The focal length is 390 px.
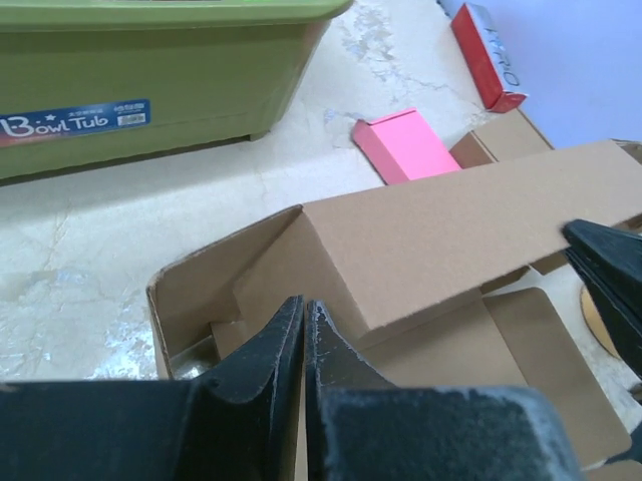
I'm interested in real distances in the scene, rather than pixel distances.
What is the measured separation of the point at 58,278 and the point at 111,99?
13.5 centimetres

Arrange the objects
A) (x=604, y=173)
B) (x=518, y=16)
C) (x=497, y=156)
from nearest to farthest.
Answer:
1. (x=604, y=173)
2. (x=497, y=156)
3. (x=518, y=16)

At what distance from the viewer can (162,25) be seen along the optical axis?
211 mm

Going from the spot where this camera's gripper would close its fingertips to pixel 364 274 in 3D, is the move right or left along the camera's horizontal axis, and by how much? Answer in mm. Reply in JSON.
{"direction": "right", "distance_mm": 22}

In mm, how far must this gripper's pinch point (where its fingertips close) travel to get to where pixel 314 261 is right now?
19

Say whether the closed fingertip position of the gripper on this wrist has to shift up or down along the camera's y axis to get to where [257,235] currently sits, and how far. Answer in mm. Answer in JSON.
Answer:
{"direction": "up", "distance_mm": 28}

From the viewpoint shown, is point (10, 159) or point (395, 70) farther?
point (395, 70)

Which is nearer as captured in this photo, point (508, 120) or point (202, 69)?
point (202, 69)

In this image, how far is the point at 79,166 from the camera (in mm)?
323

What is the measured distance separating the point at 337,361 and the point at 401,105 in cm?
47.4

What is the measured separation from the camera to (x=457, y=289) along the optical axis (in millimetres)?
159

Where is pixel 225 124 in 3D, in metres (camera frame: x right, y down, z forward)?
(-0.088, -0.102, 0.335)

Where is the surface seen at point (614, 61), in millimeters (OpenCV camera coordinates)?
(385, -244, 519)

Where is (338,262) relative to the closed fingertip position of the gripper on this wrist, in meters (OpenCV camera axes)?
(0.012, -0.017, 0.001)

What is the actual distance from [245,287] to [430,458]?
17.2cm

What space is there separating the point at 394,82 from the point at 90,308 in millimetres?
440

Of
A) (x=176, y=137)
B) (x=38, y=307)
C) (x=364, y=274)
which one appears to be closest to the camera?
(x=364, y=274)

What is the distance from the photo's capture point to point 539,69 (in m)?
0.60

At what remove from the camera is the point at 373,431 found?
0.101ft

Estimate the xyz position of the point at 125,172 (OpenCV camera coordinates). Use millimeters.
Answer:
(-174, -61, 335)

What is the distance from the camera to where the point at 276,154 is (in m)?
0.40

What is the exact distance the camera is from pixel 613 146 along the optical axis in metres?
0.28

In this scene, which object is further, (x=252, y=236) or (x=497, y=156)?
(x=497, y=156)

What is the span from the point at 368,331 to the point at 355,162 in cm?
32.0

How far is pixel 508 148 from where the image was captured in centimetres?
44.1

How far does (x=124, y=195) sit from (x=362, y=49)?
37.1 centimetres

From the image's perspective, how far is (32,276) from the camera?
0.28m
